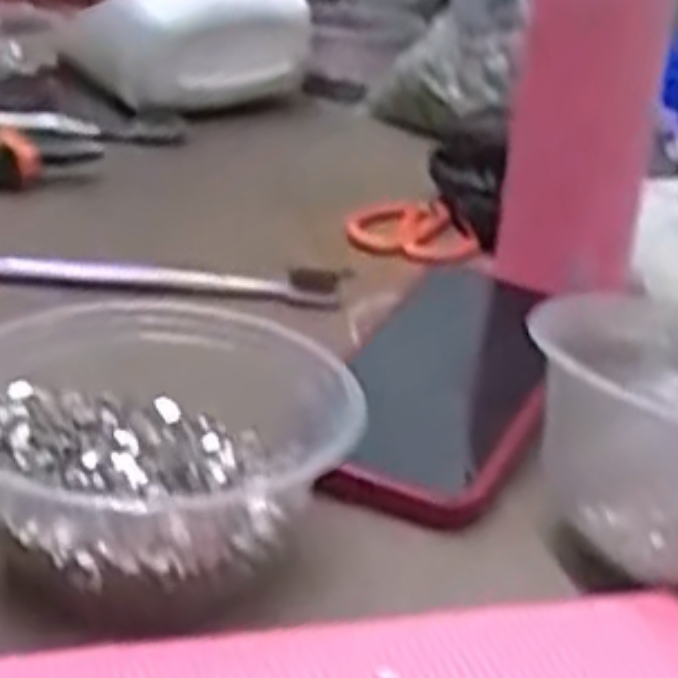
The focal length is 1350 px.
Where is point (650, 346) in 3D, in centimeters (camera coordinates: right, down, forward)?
(12.7, 0.3, 56.5)

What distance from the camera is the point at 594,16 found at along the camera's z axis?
1.952 ft

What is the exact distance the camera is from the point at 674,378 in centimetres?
55.5

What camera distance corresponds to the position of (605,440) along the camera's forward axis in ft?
1.717

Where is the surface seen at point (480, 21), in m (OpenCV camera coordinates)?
(0.090, -0.202, 0.859)

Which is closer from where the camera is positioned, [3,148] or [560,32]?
[560,32]

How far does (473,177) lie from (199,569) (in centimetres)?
47.4

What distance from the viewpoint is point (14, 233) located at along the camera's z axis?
743 millimetres

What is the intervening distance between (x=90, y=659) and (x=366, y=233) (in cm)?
39.6

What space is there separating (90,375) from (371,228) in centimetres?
29.4

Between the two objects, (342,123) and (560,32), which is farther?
(342,123)

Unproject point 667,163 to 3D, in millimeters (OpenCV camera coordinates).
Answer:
(201, -108, 843)

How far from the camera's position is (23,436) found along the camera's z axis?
0.430m

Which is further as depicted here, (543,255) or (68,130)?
(68,130)

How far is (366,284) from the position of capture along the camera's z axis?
0.679 meters

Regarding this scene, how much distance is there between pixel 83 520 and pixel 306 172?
0.560 meters

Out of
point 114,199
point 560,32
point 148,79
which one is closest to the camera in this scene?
point 560,32

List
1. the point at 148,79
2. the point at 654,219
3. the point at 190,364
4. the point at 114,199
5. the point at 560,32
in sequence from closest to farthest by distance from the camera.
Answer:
the point at 190,364 → the point at 560,32 → the point at 654,219 → the point at 114,199 → the point at 148,79

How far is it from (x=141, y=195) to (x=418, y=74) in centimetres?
21.7

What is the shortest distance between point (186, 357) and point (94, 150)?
0.359 meters

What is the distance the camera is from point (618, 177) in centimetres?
62.9

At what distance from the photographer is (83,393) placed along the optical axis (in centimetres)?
47.8

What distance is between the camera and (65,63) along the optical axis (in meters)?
0.917
